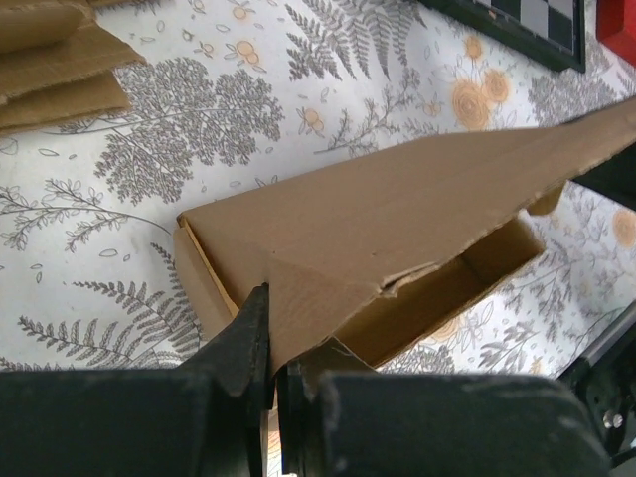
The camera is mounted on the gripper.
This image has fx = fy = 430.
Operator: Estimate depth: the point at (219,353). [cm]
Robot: Maybe 8.3 centimeters.
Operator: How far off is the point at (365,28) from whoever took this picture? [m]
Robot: Looks like 0.321 meters.
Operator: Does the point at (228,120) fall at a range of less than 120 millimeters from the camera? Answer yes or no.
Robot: no
